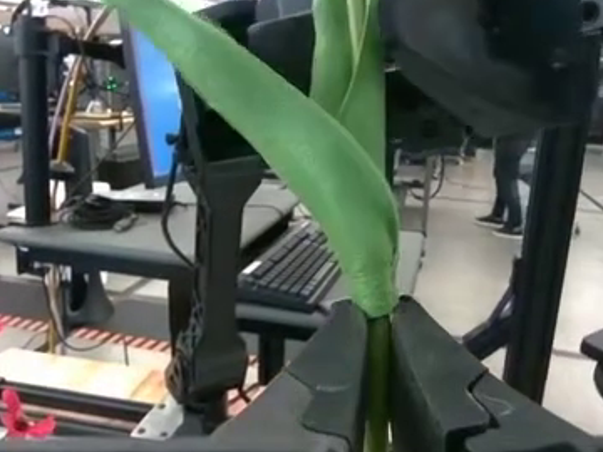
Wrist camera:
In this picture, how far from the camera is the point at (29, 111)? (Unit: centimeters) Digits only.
107.2
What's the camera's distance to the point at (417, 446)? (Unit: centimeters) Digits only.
7.2
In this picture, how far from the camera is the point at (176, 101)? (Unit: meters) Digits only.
0.970
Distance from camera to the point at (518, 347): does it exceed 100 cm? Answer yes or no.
No
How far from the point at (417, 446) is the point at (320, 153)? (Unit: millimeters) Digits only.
55
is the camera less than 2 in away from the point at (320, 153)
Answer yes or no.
No
